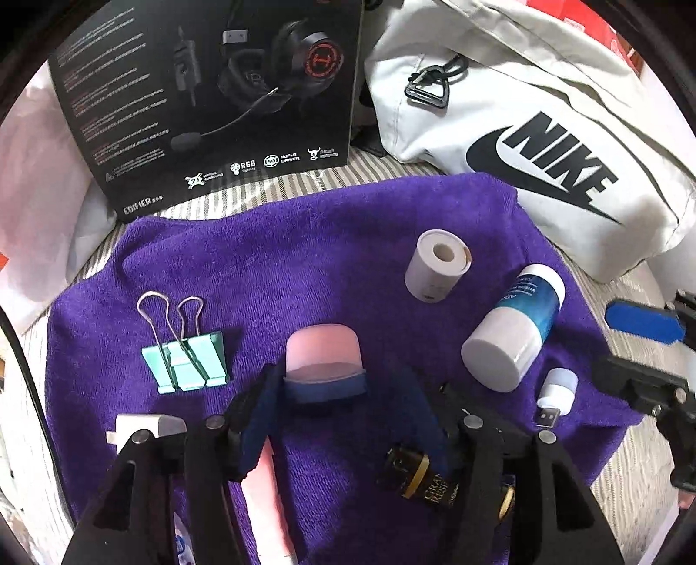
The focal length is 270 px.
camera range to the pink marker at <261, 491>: 88 mm
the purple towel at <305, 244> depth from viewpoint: 148 mm
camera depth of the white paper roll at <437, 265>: 123 mm
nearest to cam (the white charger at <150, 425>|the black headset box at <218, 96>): the white charger
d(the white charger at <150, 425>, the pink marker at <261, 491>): 56 mm
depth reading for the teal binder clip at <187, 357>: 108 mm
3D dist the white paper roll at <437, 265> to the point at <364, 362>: 59 mm
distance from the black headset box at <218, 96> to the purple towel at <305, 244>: 119 mm
